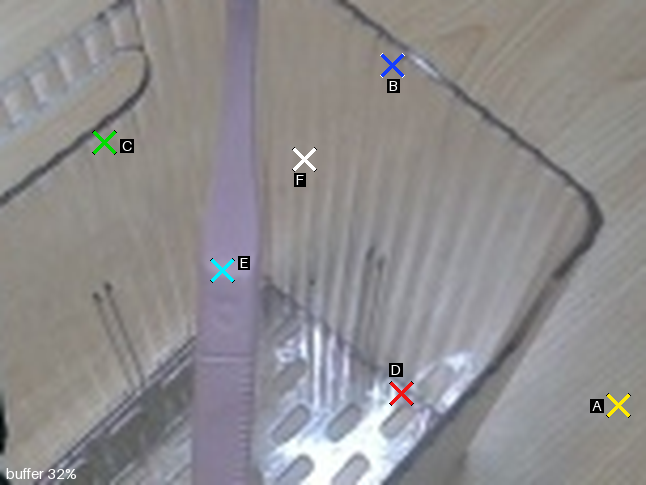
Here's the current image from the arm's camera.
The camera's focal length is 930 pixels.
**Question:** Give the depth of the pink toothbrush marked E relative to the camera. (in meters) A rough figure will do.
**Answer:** 0.18 metres.

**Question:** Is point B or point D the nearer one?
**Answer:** Point B.

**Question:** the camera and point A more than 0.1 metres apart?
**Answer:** Yes.

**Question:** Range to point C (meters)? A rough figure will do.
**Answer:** 0.18 metres.

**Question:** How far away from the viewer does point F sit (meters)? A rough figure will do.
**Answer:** 0.21 metres.

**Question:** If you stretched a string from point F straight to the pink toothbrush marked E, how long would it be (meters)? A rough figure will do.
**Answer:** 0.04 metres.

